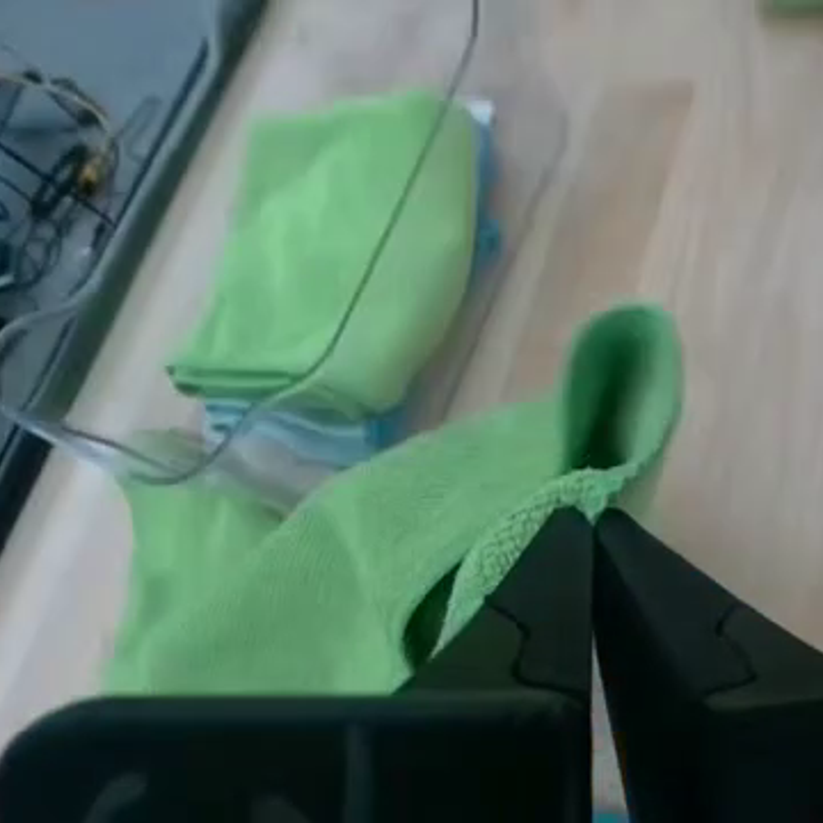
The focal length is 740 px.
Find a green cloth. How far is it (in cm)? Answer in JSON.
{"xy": [337, 156], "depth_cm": 34.0}
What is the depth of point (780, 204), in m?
0.294
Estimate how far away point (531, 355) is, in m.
0.321
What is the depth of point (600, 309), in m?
0.312
